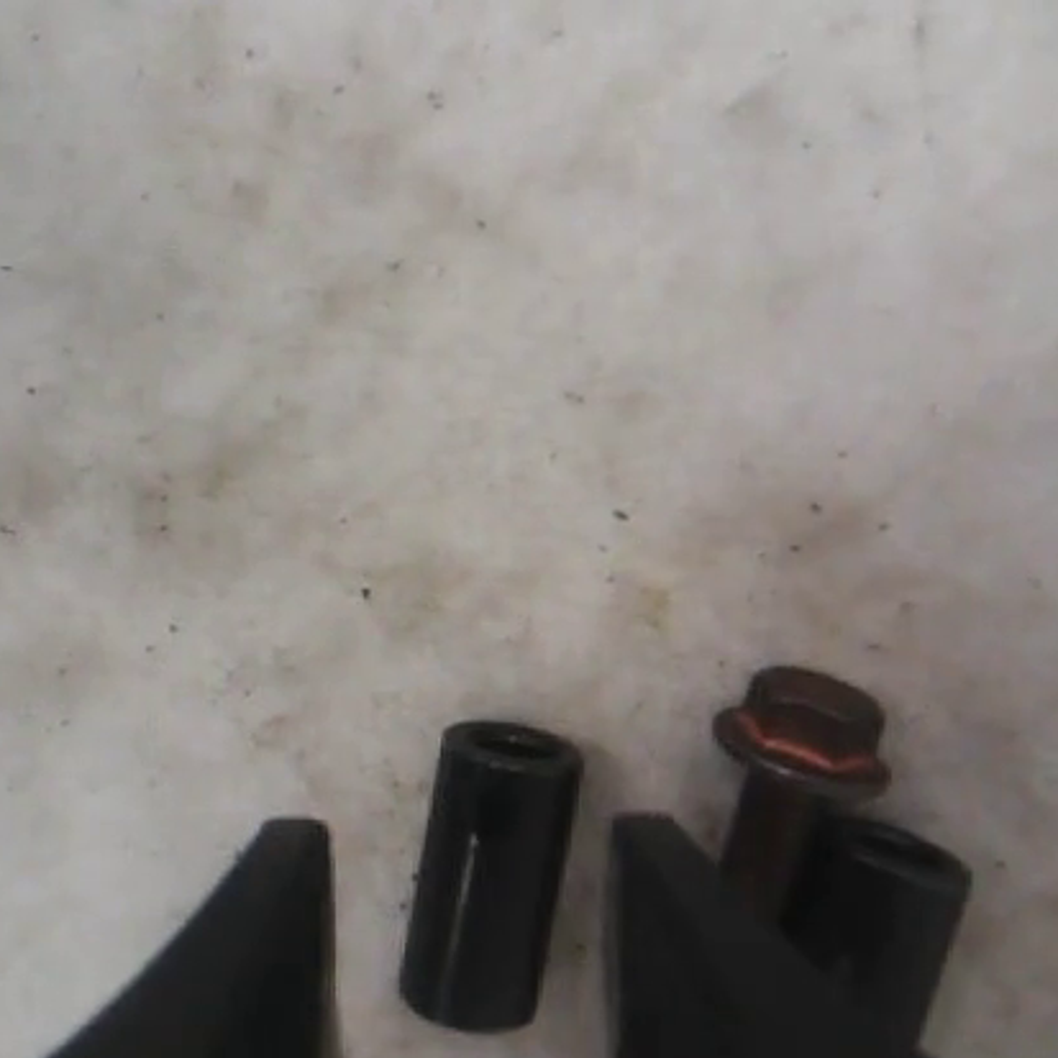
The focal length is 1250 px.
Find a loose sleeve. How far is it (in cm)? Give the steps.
Position in the image: (493, 874)
Edges: (459, 1027), (519, 723)
Apparent size = √((519 - 459)² + (1027 - 723)²) = 310 px
Actual size ≈ 3.6 cm
Depth = focal length × actual size / apparent size = 1250 × 3.6 / 310 = 14.5 cm
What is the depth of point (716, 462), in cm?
15.2
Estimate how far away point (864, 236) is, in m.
0.146
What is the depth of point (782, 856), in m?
0.145
